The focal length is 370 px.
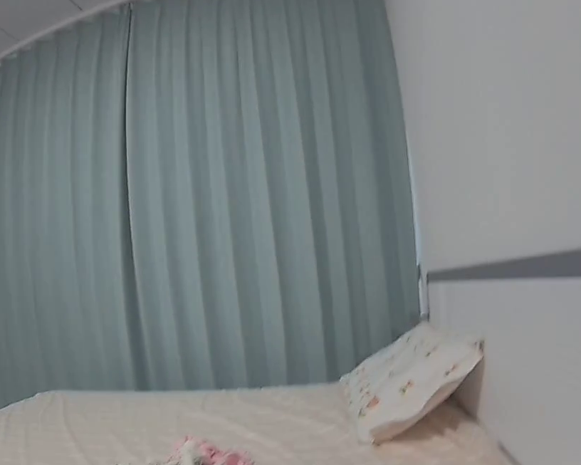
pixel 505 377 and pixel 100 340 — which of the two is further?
pixel 100 340

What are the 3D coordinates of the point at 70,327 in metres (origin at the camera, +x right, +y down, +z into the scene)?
(-1.388, 0.537, 2.069)

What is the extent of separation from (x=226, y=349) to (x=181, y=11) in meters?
2.130

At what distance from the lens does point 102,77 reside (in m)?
2.286

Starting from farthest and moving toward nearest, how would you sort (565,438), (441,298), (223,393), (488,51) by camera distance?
1. (223,393)
2. (441,298)
3. (488,51)
4. (565,438)

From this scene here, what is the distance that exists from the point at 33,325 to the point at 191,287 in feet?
3.980

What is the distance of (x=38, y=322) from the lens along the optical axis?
83.50 inches

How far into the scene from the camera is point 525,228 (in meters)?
0.640

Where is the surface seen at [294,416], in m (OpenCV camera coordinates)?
(0.010, 0.599, 1.107)

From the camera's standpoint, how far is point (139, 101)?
7.233 feet

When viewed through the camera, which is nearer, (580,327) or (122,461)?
(580,327)

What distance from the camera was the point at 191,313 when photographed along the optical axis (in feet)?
6.397

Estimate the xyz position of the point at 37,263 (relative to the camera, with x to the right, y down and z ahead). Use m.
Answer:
(-1.665, 0.131, 2.173)

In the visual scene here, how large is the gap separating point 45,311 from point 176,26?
1.990m

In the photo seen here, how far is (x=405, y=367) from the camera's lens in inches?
39.32

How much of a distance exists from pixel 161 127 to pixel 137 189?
1.263ft

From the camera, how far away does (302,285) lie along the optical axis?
1893mm

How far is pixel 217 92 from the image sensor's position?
7.003 ft

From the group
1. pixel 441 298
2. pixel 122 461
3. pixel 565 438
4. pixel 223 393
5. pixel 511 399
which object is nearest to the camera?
pixel 565 438

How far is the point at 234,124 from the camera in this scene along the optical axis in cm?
208.5

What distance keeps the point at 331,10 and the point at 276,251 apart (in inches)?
57.82

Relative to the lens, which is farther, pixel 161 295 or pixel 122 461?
pixel 161 295

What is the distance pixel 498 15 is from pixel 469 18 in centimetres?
19.0
